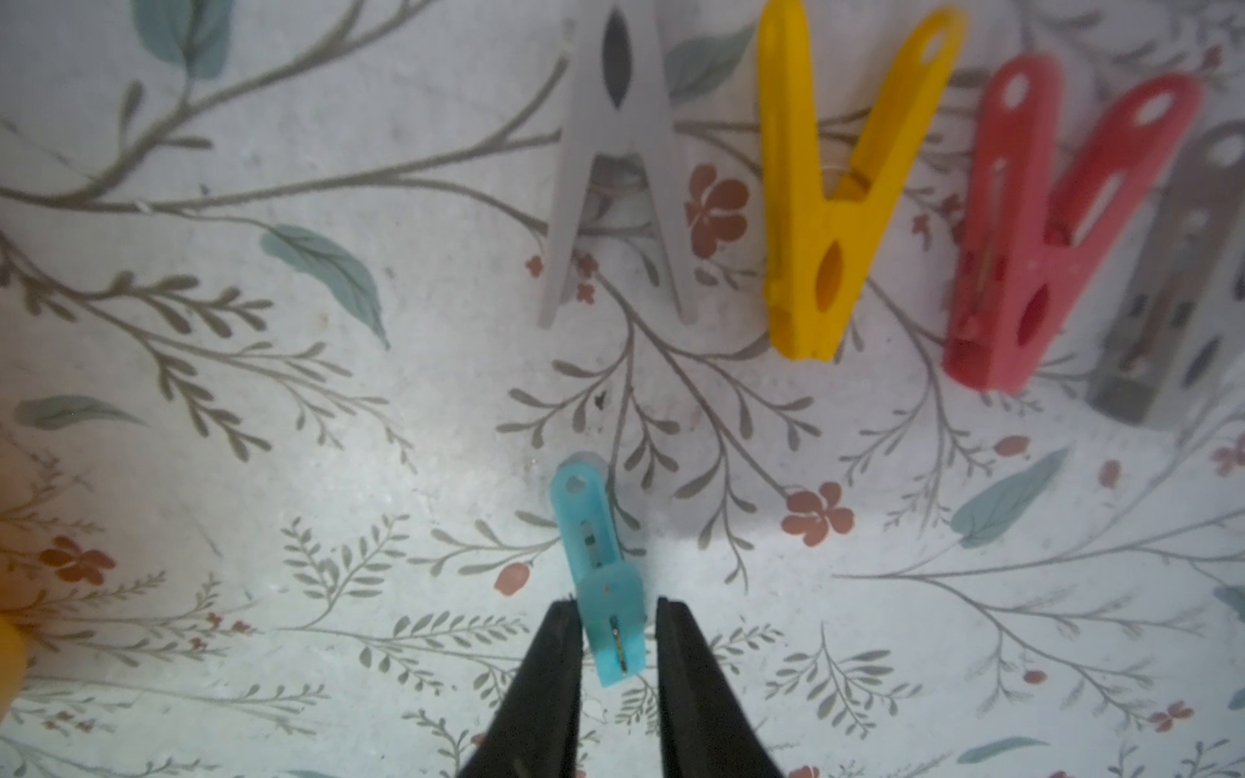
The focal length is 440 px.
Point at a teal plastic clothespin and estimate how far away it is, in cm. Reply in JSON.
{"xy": [607, 609], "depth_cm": 9.7}
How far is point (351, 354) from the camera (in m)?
0.090
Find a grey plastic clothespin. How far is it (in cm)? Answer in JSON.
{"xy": [620, 117], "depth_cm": 6.8}
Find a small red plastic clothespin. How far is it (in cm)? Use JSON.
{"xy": [1039, 233], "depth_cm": 7.8}
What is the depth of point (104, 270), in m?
0.082
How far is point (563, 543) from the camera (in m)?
0.104
